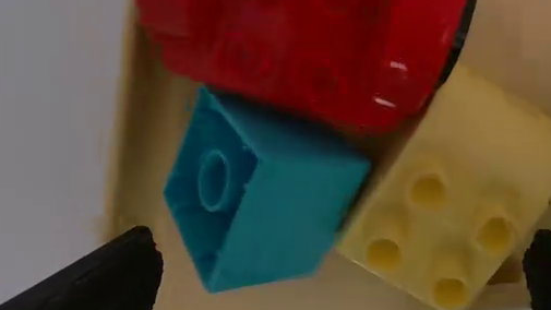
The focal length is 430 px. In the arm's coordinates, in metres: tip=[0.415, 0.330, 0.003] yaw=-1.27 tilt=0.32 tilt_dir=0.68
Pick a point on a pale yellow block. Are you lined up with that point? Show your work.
Pale yellow block: at (462, 193)
Spot straight below the gripper: (342, 247)
Gap right in the picture ~ 0.025 m
Gap up in the picture ~ 0.014 m
Picture right, in the arm's axes = (cos(yaw), sin(yaw)) = (cos(-1.27), sin(-1.27)) = (0.296, -0.955)
Picture up, in the arm's axes = (-sin(yaw), cos(yaw)) = (0.955, 0.296)
Move = gap right * picture right + gap up * picture up = 0.025 * (0.296, -0.955) + 0.014 * (0.955, 0.296) = (0.021, -0.020) m
Goal = tip + move = (0.415, 0.330) + (0.021, -0.020) = (0.436, 0.310) m
Length of the move = sqrt(0.021**2 + (-0.020)**2) = 0.029 m
Lined up (within 0.02 m)? 0.029 >= 0.02, so no
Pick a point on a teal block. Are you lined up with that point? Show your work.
Teal block: at (270, 193)
Spot straight below the gripper: (342, 247)
Gap right in the picture ~ -0.013 m
Gap up in the picture ~ 0.016 m
Picture right, in the arm's axes = (cos(yaw), sin(yaw)) = (cos(-1.27), sin(-1.27)) = (0.296, -0.955)
Picture up, in the arm's axes = (-sin(yaw), cos(yaw)) = (0.955, 0.296)
Move = gap right * picture right + gap up * picture up = -0.013 * (0.296, -0.955) + 0.016 * (0.955, 0.296) = (0.011, 0.017) m
Goal = tip + move = (0.415, 0.330) + (0.011, 0.017) = (0.426, 0.347) m
Length of the move = sqrt(0.011**2 + 0.017**2) = 0.02025 m
Lined up (within 0.02 m)? 0.02025 >= 0.02, so no
